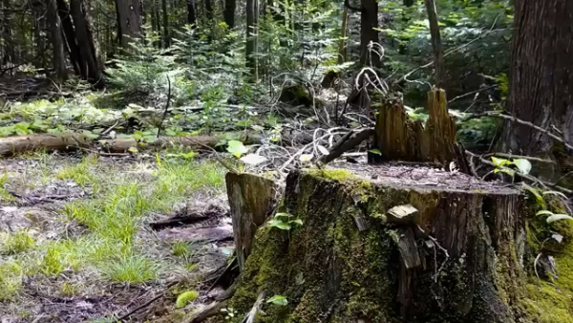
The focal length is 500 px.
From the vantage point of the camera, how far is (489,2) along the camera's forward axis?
6.20 metres

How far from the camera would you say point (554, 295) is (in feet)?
6.99

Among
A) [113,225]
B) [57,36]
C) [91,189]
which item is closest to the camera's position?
[113,225]

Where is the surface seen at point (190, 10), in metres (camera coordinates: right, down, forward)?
(-3.68, -5.79, 19.31)

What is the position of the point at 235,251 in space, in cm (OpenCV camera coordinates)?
(-27, 49, 266)

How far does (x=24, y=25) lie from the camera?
16739 millimetres

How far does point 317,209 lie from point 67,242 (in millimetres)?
2201

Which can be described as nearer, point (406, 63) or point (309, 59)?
point (406, 63)

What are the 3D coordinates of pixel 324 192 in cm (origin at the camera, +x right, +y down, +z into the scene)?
(16, 13, 213)

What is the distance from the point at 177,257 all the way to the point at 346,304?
182 centimetres

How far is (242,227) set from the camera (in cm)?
258

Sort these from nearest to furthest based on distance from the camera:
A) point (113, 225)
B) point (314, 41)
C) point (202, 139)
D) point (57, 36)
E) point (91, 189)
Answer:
point (113, 225), point (91, 189), point (202, 139), point (314, 41), point (57, 36)

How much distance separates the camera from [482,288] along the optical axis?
1.84 metres

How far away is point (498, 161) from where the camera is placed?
244 centimetres

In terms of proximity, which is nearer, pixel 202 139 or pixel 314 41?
pixel 202 139

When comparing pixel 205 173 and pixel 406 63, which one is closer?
pixel 205 173

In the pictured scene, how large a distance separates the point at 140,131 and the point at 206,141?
3.22 feet

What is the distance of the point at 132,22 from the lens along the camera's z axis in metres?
10.7

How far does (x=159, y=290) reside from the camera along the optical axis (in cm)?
296

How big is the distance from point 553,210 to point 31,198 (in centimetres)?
416

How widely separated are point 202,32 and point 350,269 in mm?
10097

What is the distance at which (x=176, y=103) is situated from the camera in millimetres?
8409

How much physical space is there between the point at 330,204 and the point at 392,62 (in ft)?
17.8
